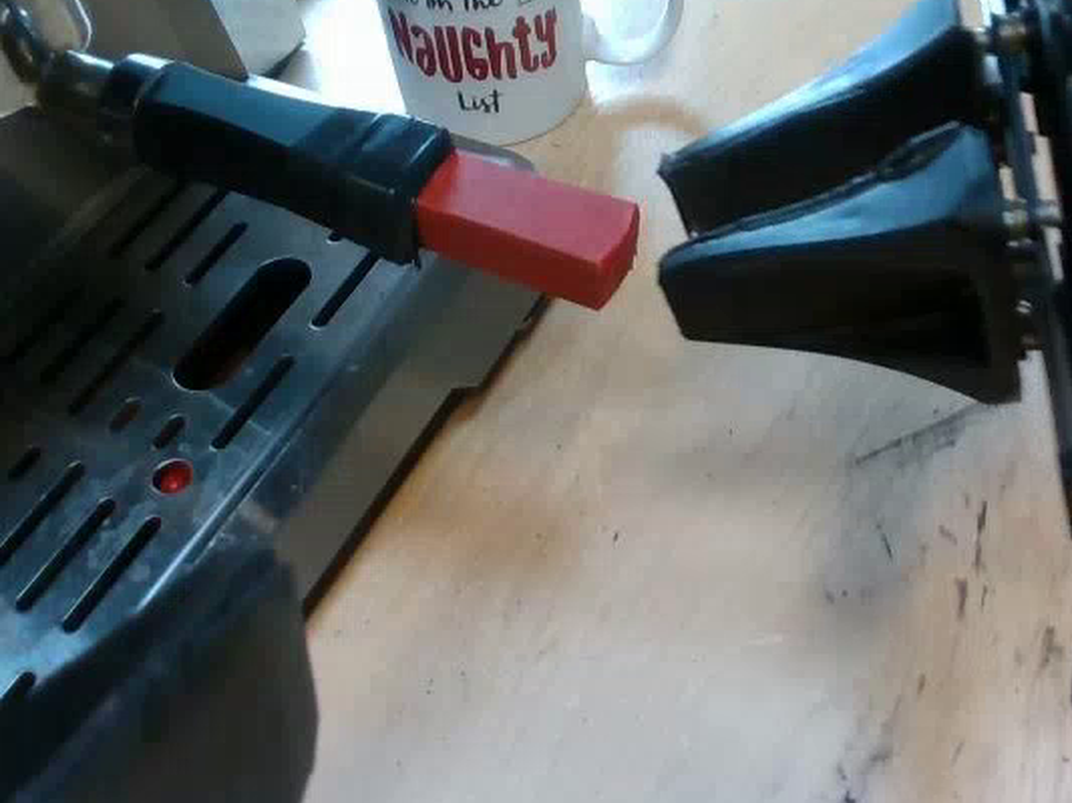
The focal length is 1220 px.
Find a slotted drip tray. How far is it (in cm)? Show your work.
Pixel: (222, 373)
Opposite edges: (23, 299), (333, 555)
Size in pixels = √((333 - 23)² + (555 - 299)²) = 402 px
Actual size ≈ 13.0 cm
Distance = focal length × actual size / size in pixels = 1220 × 13.0 / 402 = 39.5 cm
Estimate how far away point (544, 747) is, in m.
0.345
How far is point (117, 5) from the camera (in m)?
0.397
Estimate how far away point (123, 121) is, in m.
0.283
